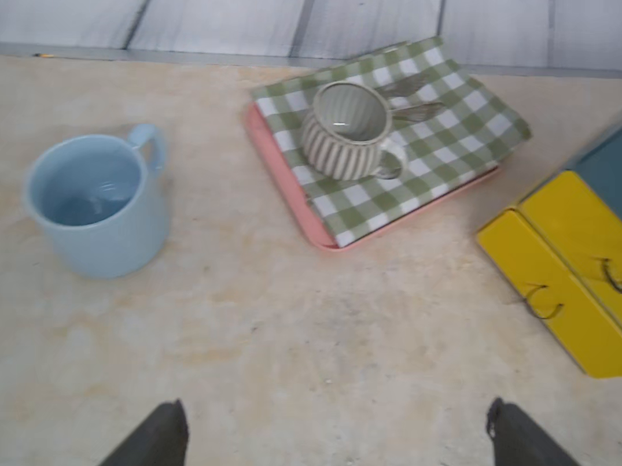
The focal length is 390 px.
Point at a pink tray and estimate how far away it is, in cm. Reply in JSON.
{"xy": [310, 224], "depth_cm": 41.6}
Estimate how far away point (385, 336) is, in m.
0.392
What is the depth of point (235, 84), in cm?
52.1
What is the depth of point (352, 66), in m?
0.535
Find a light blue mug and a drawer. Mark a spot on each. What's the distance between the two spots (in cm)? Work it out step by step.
Light blue mug: pixel (98, 187), depth ≈ 38.7 cm
Drawer: pixel (599, 346), depth ≈ 38.6 cm
Gap across the image ≈ 52.0 cm
Depth gap = 38.7 − 38.6 = 0.1 cm
Total distance = √(gap across the image² + depth gap²) = √(52.0² + 0.1²) = 52.0 cm
